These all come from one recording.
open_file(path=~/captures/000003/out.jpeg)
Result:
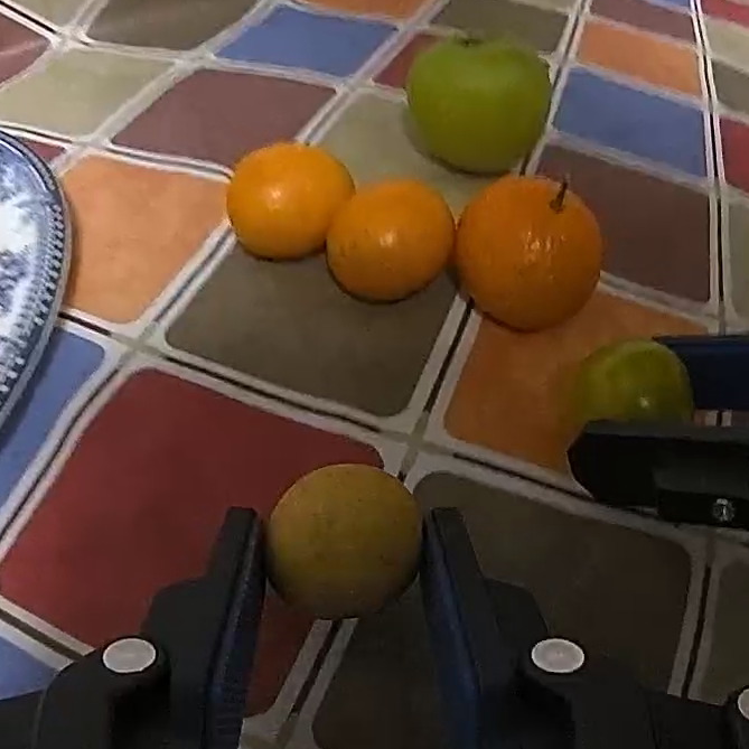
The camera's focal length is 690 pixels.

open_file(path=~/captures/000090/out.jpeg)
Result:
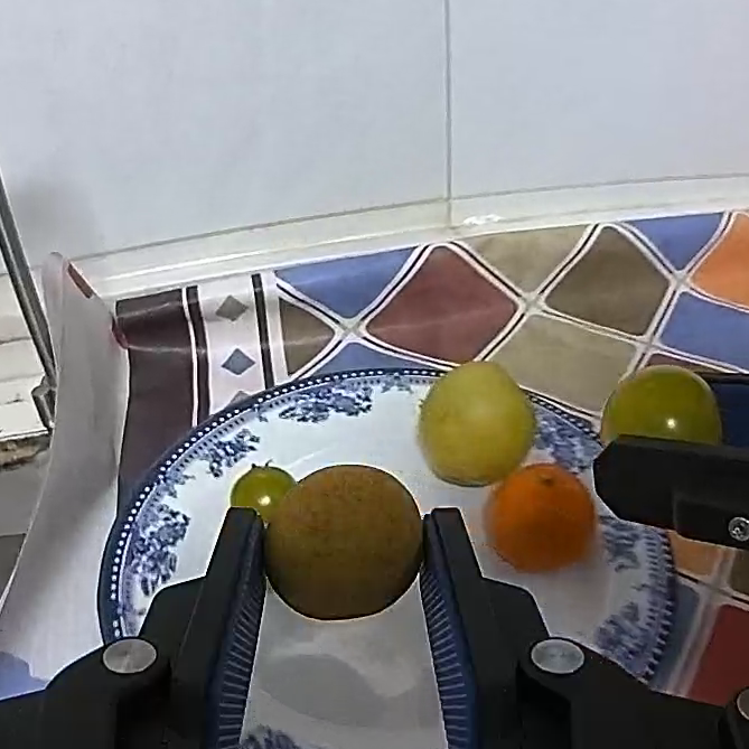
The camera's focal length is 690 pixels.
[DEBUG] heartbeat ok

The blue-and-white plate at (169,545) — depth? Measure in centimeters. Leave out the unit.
26.3
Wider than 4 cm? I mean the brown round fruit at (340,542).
No.
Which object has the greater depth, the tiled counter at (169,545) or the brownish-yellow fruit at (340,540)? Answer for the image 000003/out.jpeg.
tiled counter
